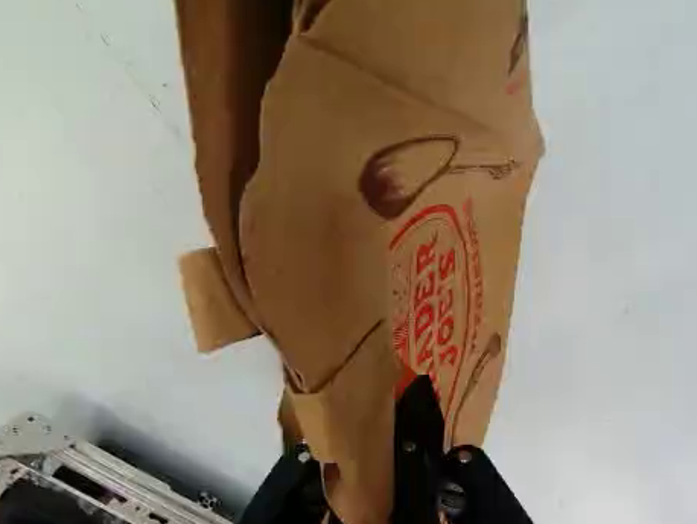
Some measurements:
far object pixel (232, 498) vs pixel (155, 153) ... pixel (232, 498)
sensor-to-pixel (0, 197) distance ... 16.8 inches
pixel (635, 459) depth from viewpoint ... 15.9 inches
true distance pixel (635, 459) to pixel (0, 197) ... 31.7 inches
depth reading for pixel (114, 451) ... 18.8 inches
